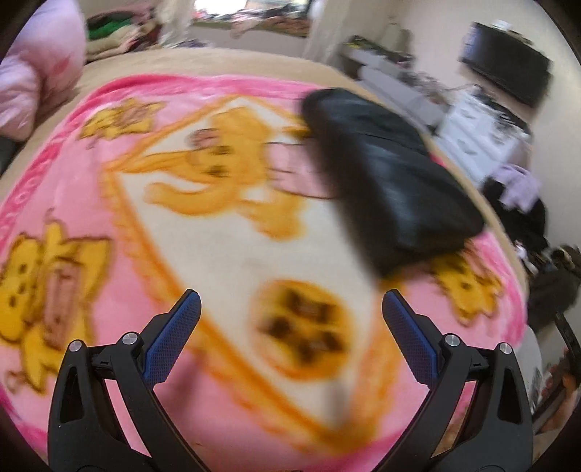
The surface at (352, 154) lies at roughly 10.8 inches from the camera.
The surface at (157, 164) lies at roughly 10.1 inches from the camera.
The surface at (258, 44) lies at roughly 76.3 inches from the camera.
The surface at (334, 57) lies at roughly 86.3 inches from the camera.
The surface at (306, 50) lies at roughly 78.5 inches from the camera.
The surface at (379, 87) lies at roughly 66.1 inches from the camera.
